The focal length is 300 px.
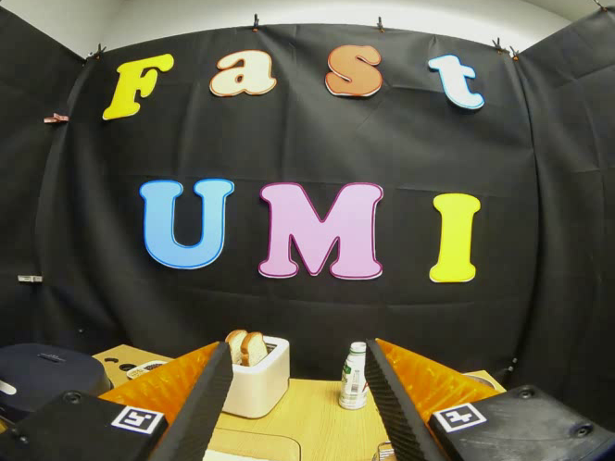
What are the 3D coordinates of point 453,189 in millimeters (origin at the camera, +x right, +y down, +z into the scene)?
(490, -149, 898)

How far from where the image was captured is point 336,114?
0.93 m

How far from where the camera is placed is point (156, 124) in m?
0.89

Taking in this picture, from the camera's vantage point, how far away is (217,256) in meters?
0.86

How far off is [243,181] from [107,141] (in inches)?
22.34

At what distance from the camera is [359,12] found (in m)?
1.09

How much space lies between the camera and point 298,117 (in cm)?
92.1

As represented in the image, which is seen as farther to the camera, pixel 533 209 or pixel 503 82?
pixel 503 82

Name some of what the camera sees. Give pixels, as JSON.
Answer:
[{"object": "cooker", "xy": [42, 385]}]

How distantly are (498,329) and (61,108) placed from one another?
1.91 meters

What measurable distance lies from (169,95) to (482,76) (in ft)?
4.40

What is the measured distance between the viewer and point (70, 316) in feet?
2.50

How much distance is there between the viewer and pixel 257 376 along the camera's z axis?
0.53 meters

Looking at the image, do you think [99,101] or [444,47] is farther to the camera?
[444,47]

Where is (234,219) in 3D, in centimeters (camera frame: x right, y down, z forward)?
(-22.0, -3.5, 87.8)

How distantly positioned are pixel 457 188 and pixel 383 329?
0.57m

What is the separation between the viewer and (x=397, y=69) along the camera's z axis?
3.187 feet
